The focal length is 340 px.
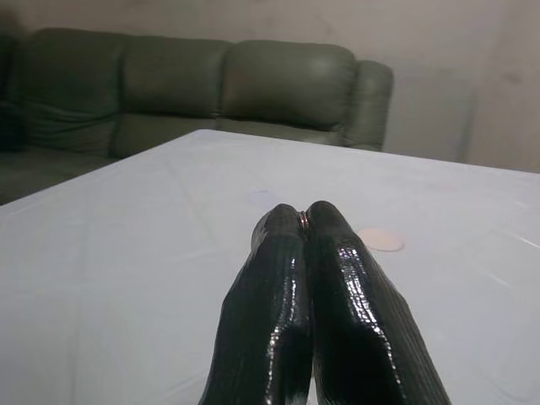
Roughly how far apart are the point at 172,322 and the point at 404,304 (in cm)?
18.5

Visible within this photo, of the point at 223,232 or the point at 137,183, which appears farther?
the point at 137,183

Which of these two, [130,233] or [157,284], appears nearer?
[157,284]

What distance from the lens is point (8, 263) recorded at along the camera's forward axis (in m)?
0.26

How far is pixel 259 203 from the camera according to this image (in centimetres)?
40.2

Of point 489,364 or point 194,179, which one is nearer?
point 489,364

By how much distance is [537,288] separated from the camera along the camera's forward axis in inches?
11.18

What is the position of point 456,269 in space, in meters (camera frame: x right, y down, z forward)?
(0.166, 0.065, 0.303)

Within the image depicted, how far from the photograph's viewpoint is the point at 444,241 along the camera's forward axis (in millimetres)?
350

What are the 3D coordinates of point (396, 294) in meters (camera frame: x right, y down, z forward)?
(0.024, 0.019, 0.065)

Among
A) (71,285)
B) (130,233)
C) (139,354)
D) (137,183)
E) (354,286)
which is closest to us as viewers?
(354,286)

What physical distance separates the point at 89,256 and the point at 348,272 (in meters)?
0.27

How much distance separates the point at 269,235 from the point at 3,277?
0.26 m

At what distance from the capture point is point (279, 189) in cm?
45.1

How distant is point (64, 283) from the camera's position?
24.2 centimetres

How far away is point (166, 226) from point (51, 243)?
3.79 inches

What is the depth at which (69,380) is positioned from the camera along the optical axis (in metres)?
0.17

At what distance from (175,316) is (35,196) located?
0.849 feet

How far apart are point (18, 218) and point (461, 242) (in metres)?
0.44

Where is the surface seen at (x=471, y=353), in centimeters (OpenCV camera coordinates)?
(12.6, 9.8, 21.2)

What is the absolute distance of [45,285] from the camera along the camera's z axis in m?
0.24

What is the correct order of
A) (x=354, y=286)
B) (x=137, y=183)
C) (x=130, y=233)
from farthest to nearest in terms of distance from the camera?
(x=137, y=183) > (x=130, y=233) > (x=354, y=286)

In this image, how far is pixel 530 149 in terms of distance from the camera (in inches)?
37.63
